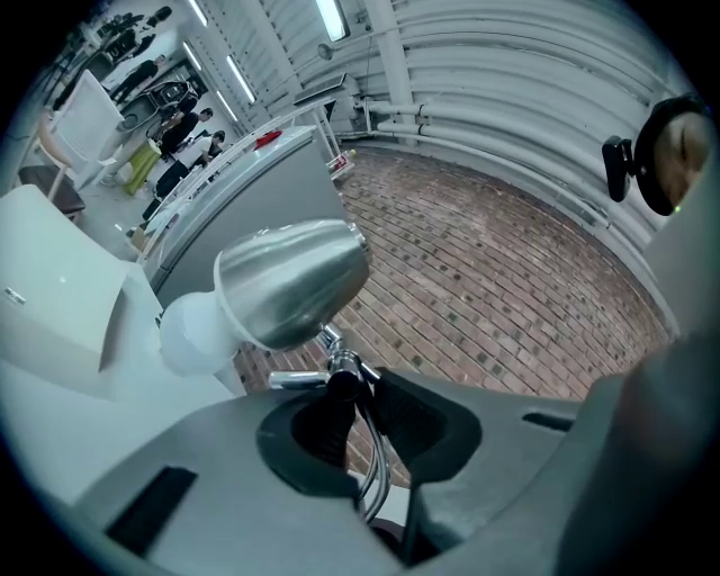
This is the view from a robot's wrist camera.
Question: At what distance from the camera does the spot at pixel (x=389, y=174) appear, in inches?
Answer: 49.7in from the camera.

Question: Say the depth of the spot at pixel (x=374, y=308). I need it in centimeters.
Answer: I'd estimate 79.7cm.

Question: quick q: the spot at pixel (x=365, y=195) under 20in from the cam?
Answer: no

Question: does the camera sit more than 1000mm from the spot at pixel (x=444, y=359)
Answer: no

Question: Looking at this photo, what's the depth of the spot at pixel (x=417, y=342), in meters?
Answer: The spot at pixel (x=417, y=342) sits about 0.678m away.

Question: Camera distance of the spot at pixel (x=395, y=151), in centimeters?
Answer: I'd estimate 146.7cm.

